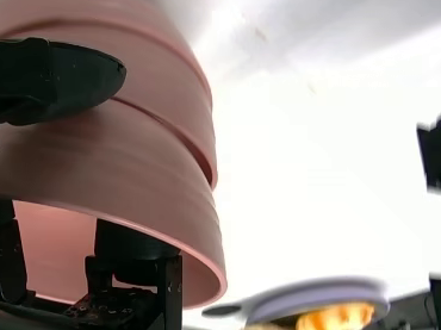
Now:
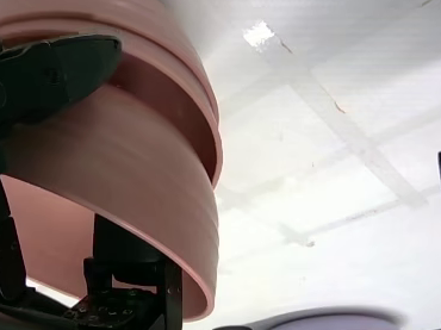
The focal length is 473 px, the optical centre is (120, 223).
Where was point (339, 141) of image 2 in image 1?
[314, 119]
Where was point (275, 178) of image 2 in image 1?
[257, 158]
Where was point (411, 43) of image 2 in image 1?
[375, 24]
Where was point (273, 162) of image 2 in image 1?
[254, 144]
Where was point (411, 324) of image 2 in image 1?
[391, 290]
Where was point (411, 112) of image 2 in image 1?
[379, 88]
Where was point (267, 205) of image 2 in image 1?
[250, 185]
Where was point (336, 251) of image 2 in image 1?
[317, 225]
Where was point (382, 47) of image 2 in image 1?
[348, 29]
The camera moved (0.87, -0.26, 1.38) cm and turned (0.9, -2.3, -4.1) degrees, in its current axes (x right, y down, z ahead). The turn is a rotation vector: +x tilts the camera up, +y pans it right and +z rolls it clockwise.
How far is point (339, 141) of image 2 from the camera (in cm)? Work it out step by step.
Match in image 1: (314, 119)
Lens distortion: small
Corrected for the turn = (314, 119) rotated by (-0.9, 2.3, 4.1) degrees = (343, 140)
Disparity in x = 343 - 339 = 4 px, too small to triangulate
Estimated depth ≈ 28.6 cm
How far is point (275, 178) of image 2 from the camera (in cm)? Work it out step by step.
Match in image 1: (257, 158)
Lens distortion: small
Corrected for the turn = (257, 158) rotated by (-0.9, 2.3, 4.1) degrees = (282, 176)
Disparity in x = 282 - 275 = 7 px, too small to triangulate
Estimated depth ≈ 32.2 cm
